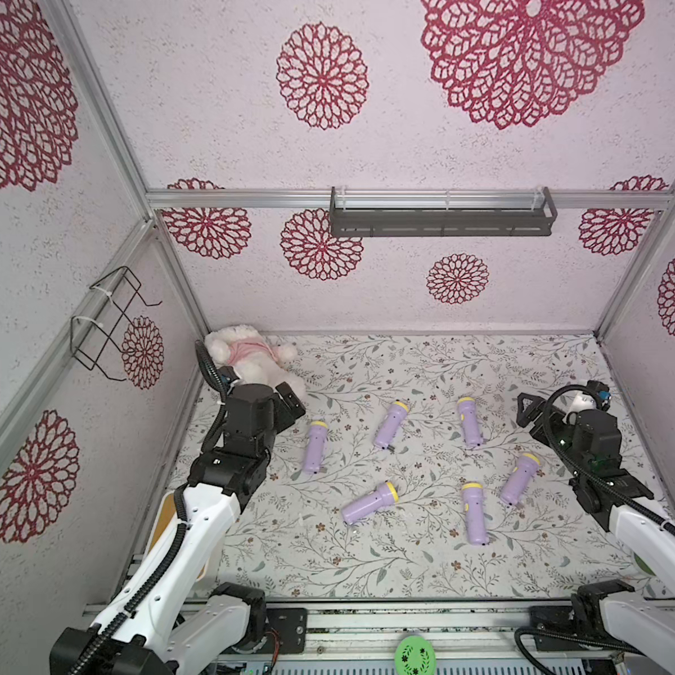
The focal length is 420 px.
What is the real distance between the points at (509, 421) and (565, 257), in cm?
45.3
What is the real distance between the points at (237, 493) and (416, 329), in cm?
83.5
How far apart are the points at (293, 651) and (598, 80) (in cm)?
118.7
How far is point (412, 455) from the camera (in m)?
0.985
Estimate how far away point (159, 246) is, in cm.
101.3
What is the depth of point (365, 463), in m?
0.974
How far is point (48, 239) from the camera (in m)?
0.690
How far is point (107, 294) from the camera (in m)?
0.788
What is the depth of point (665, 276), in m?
1.014
